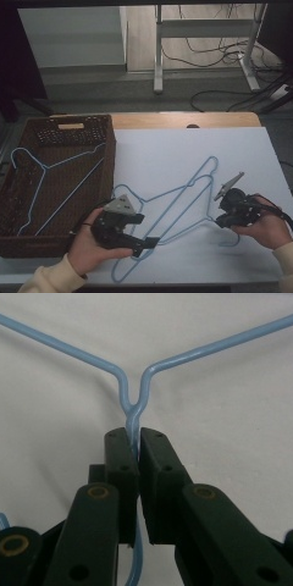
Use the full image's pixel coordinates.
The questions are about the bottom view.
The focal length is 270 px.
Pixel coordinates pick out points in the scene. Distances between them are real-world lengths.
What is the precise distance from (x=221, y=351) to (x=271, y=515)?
87 millimetres

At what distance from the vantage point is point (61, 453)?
0.136 meters

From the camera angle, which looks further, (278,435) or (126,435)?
(278,435)

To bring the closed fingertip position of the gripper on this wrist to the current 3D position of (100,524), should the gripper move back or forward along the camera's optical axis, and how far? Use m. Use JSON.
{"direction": "back", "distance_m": 0.054}

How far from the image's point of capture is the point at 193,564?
0.067m

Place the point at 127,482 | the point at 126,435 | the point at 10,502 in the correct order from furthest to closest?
the point at 10,502, the point at 126,435, the point at 127,482

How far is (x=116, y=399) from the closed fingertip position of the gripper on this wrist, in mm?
39

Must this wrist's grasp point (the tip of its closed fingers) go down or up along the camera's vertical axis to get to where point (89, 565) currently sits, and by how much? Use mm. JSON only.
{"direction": "down", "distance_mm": 16}

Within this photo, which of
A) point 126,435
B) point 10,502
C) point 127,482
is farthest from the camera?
point 10,502

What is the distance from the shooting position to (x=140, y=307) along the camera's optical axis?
0.141 meters

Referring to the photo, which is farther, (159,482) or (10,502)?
(10,502)

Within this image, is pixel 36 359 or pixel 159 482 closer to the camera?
pixel 159 482

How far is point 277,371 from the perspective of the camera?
0.145 meters

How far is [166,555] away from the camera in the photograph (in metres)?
0.138

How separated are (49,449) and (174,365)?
7.9cm

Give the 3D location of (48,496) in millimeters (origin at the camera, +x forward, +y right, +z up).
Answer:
(135, -52, -30)

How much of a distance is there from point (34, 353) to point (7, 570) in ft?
0.397

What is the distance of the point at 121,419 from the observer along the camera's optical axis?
0.456ft

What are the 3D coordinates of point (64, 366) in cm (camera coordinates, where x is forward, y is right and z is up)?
(13.8, -4.4, 3.9)

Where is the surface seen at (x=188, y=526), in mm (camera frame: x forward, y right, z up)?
(67, 10, -21)

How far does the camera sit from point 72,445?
0.449 ft

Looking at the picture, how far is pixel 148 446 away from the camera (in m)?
0.092

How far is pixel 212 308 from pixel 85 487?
12.0 centimetres

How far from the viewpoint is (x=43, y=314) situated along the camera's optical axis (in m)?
0.137

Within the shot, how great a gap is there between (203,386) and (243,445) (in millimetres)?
36

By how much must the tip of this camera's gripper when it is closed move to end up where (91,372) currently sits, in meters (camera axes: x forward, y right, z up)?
(0.026, -0.021, 0.042)

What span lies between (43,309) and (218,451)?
0.393ft
